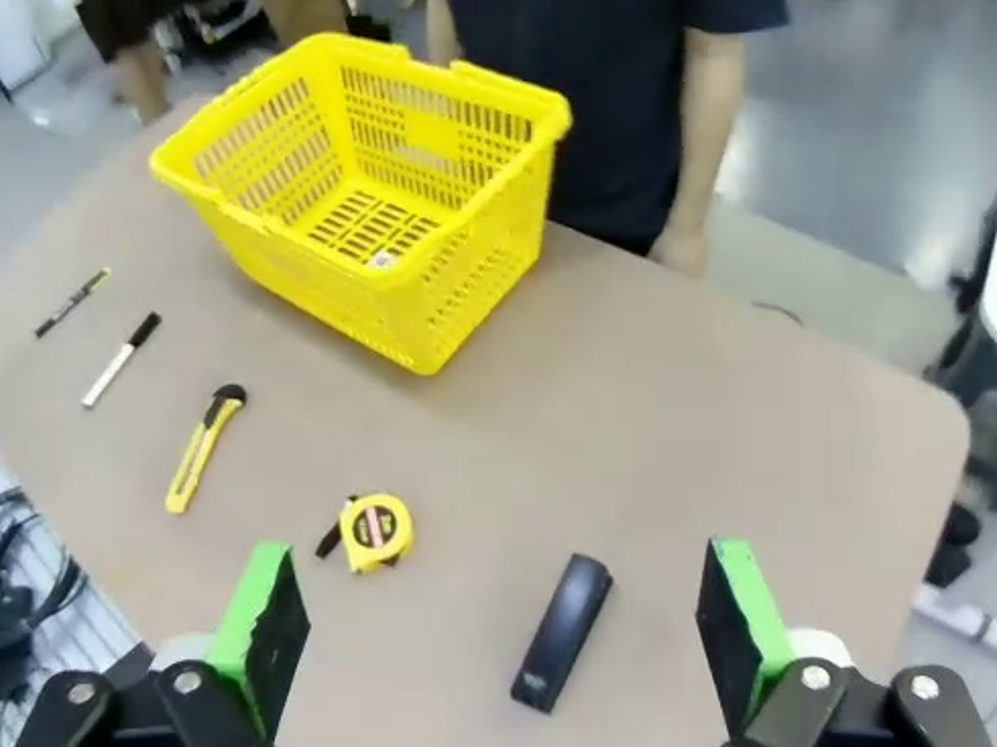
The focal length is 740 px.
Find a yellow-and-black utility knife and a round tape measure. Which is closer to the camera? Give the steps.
Yellow-and-black utility knife: at (206, 450), depth ~ 67.0 cm
Round tape measure: at (377, 530), depth ~ 58.5 cm
Comparison: 58.5 < 67.0
Answer: round tape measure
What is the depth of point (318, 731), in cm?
50.1
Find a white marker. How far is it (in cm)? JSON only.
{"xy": [121, 361], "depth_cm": 76.3}
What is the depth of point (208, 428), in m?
0.69
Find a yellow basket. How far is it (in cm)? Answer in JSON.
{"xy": [365, 194], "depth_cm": 87.1}
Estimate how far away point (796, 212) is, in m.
2.04
